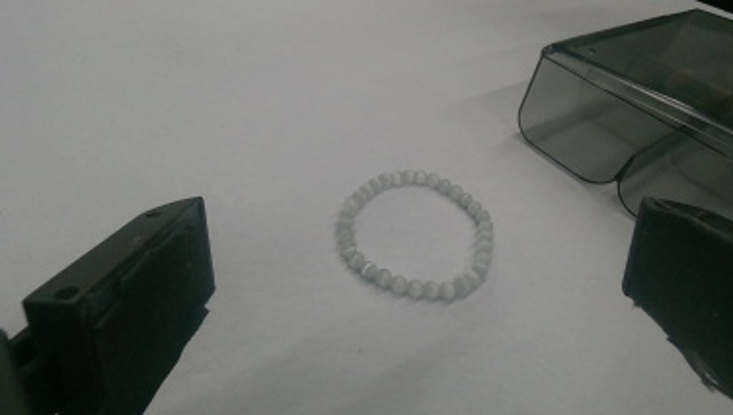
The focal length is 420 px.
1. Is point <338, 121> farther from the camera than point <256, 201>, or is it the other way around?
point <338, 121>
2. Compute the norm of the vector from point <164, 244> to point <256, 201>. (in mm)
97
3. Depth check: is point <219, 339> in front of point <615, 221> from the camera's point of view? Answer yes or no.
Yes
